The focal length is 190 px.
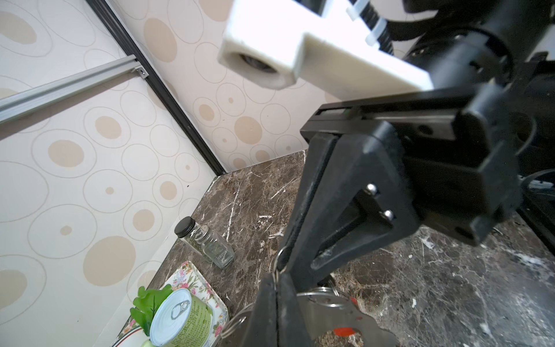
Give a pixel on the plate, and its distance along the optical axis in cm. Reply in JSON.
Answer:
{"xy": [200, 284], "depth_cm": 40.7}

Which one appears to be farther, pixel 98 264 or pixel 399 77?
pixel 98 264

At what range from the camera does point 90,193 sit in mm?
458

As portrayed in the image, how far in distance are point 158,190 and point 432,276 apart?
2.198 feet

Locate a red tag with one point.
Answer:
(344, 331)

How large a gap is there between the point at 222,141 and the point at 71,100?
0.410 meters

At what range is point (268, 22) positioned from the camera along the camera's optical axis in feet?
0.210

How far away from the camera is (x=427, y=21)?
11.7 centimetres

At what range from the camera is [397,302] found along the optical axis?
0.797ft

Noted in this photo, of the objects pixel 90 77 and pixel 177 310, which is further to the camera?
pixel 90 77

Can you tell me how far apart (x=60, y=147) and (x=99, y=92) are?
169mm

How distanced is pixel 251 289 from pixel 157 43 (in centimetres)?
68.3

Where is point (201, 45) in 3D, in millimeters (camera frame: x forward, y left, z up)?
(559, 213, 346)

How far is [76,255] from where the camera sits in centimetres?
41.9

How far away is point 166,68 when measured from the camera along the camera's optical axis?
62.7 centimetres

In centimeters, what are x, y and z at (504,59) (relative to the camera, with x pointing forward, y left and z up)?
(9.9, -11.8, 5.5)

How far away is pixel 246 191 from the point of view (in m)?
0.595

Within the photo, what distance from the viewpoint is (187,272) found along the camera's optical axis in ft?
1.480
